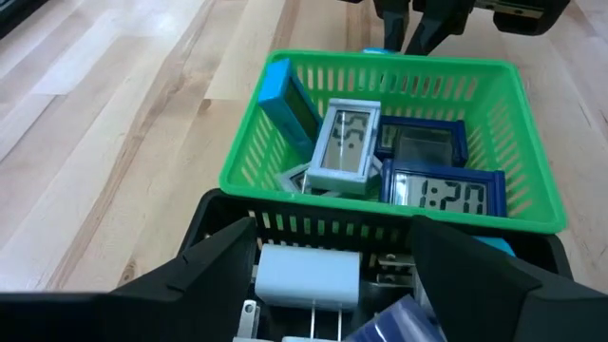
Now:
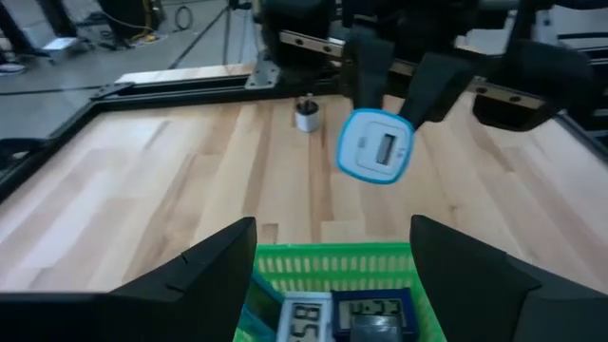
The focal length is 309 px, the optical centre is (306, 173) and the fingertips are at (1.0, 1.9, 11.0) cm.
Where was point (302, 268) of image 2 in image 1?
[345, 85]
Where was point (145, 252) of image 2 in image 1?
[161, 87]
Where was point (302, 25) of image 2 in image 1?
out of view
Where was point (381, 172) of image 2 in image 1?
out of view
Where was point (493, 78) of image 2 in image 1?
out of view
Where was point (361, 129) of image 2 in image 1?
out of view
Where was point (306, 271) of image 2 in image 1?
[349, 89]
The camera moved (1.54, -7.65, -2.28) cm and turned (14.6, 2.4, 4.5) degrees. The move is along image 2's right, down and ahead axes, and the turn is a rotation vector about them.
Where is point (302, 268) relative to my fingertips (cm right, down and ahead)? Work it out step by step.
In image 1: (345, 85)
Lens distortion: small
With the camera's turn undone = (345, 85) rotated by (-14.6, -2.4, -4.5) degrees = (327, 164)
Shift in y = 164 − 268 = -104 px
Pixels from centre = 164 − 173 = -9 px
Depth = (focal length × move down − pixels from centre × move ahead) / shift = (309 × (-7.65) − (-9) × (-2.28)) / (-104) = (-2363.85 − 20.52) / (-104) = -2384.37 / (-104) = 22.9 cm
Right of the camera = (x − centre x) × depth / focal length = (302 − 306) × 22.9 / 309 = -0.3 cm
Down from the camera = (y − centre y) × depth / focal length = (268 − 173) × 22.9 / 309 = 7.0 cm
From the fingertips = (right, down, depth) − fingertips = (-0.3, 7.0, 22.9) − (1.0, 1.9, 11.0) = (-1.3, 5.1, 11.9) cm
Between the fingers? no
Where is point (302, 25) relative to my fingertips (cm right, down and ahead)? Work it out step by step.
In image 1: out of view, so can't triangulate
Depth by eye ≈ 20.1 cm
Right of the camera ≈ -0.3 cm
Down from the camera ≈ -9.8 cm
From the fingertips = (right, down, depth) − fingertips = (-0.3, -9.8, 20.1) − (1.0, 1.9, 11.0) = (-1.3, -11.7, 9.1) cm
Between the fingers? no
